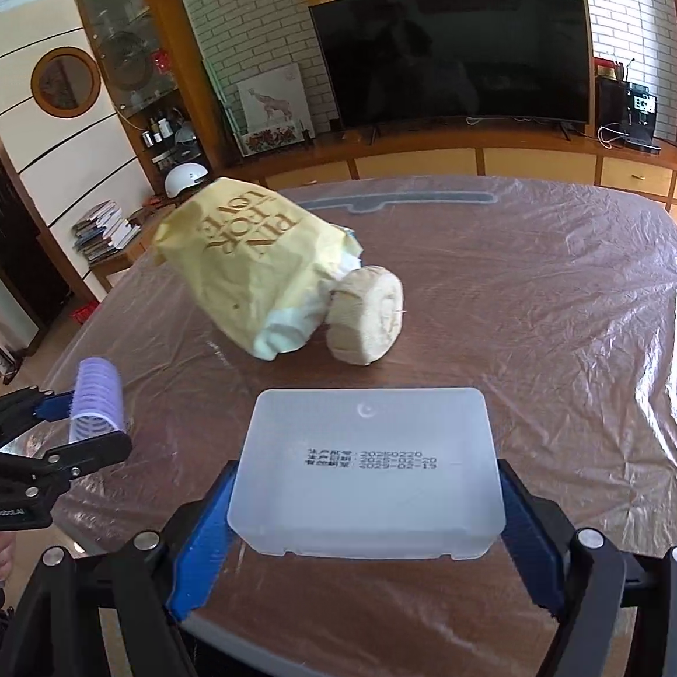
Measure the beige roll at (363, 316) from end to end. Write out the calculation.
Real size ≈ 5.6 cm
Endpoints: (358, 365), (370, 265)
Apparent size = √((370 - 358)² + (365 - 265)²) = 101 px
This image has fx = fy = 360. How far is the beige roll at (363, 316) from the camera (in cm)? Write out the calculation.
Distance = focal length × real size / apparent size = 360 × 5.6 / 101 = 20.0 cm
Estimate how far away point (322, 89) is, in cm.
153.6
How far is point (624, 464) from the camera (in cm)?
14.8
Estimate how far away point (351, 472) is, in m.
0.103
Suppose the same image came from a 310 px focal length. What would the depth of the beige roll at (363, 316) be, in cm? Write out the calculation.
Distance = focal length × real size / apparent size = 310 × 5.6 / 101 = 17.2 cm
